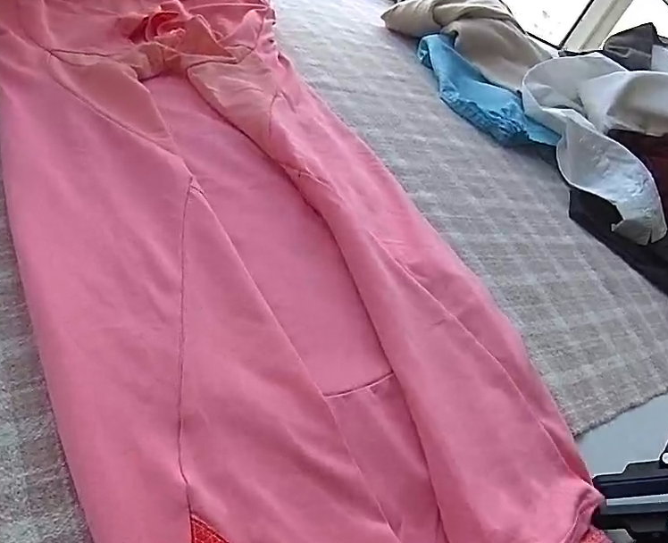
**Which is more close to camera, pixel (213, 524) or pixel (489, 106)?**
Pixel (213, 524).

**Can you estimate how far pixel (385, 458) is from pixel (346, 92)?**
34.4 cm.

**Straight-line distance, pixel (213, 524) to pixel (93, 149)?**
22.3 cm.

